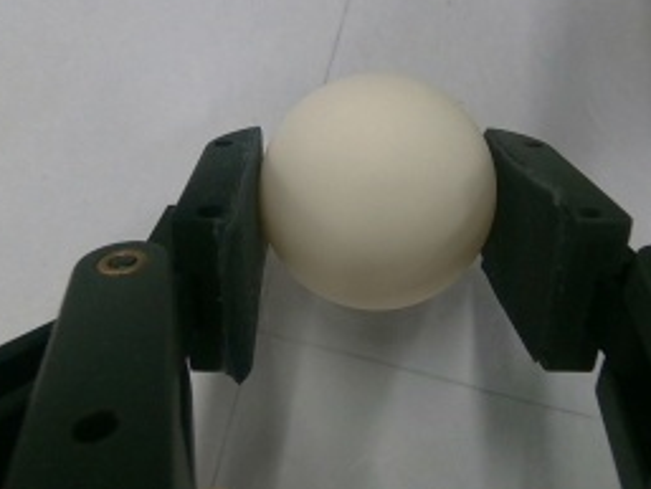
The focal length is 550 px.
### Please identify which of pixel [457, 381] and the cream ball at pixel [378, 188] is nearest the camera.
cream ball at pixel [378, 188]

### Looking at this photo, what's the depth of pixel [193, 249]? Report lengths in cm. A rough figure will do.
7

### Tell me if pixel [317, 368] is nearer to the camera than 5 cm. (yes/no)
No.

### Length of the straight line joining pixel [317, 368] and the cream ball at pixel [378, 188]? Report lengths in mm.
50

